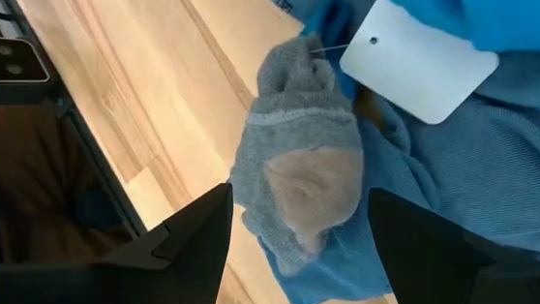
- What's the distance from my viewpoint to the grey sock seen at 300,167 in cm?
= 11.7
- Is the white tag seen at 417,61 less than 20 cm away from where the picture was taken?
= Yes
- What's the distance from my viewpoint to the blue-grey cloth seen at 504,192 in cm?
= 12.0
